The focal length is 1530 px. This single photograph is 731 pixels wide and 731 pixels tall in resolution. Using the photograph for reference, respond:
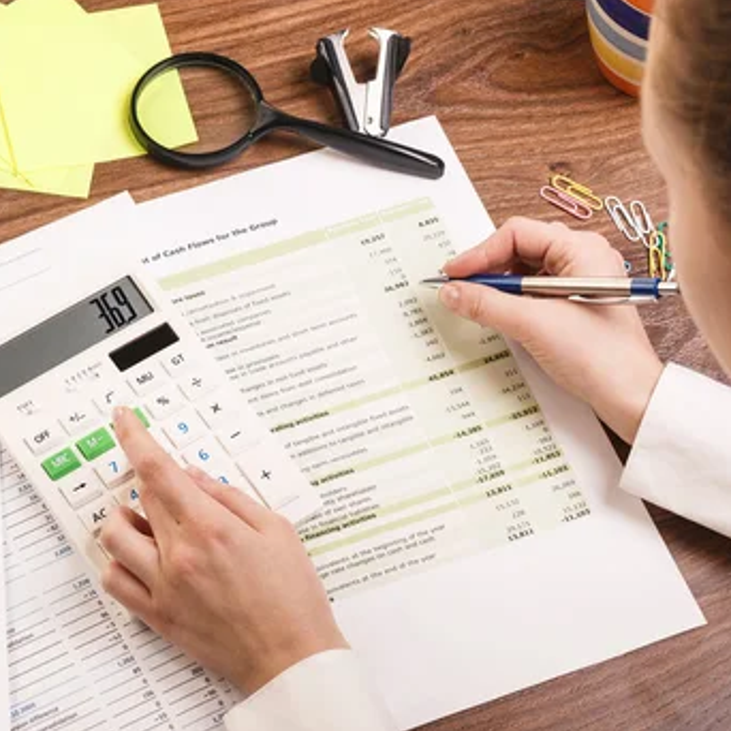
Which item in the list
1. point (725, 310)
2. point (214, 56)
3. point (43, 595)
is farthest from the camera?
point (214, 56)

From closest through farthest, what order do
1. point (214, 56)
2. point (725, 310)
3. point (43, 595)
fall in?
1. point (725, 310)
2. point (43, 595)
3. point (214, 56)

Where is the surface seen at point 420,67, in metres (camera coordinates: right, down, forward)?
(0.04, -0.20, 1.03)

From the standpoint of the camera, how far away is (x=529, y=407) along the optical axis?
0.93 metres

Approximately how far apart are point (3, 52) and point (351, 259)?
0.86 feet

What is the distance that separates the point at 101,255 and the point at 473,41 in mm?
302

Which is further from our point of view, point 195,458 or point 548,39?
point 548,39

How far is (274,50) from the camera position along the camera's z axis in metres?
1.01

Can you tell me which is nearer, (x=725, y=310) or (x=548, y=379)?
(x=725, y=310)

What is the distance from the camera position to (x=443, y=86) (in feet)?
3.36

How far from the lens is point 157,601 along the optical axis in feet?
2.71

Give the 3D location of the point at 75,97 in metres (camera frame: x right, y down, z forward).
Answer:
(-0.18, -0.17, 0.98)

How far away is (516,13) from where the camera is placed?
106cm

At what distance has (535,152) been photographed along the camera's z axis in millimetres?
1014

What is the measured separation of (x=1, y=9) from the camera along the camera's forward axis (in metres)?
1.00

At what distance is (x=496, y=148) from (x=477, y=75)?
58 millimetres

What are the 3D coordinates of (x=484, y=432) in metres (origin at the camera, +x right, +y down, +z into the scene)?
(0.07, 0.04, 0.92)

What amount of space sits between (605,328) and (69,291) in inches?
12.7

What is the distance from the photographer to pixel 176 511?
0.84 meters

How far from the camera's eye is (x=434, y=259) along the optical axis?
963 millimetres

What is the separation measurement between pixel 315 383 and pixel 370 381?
0.03 meters

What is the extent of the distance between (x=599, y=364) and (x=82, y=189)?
1.10 ft
